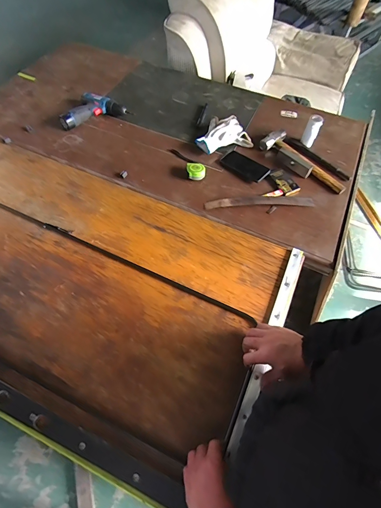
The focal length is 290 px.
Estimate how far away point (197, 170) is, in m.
0.91
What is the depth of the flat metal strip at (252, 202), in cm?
88.3
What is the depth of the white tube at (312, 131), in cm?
99.5
